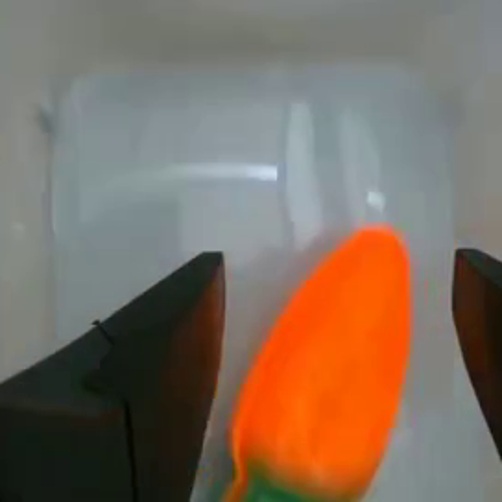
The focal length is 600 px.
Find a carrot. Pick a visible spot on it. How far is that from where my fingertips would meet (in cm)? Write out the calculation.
Where the fingertips would meet: pixel (336, 272), depth ~ 10.9 cm
Carrot: pixel (323, 382), depth ~ 15.2 cm
Ahead = object depth - fingertip depth = 15.2 - 10.9 = 4.3 cm
Right of the fingertips ~ 0.1 cm
Down from the fingertips ~ 3.6 cm
Distance = sqrt(ahead**2 + right**2 + down**2) = sqrt(4.3**2 + 0.1**2 + 3.6**2) = 5.6 cm
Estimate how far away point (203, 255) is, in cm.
10.1
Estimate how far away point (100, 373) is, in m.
0.061
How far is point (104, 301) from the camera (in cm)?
17.1
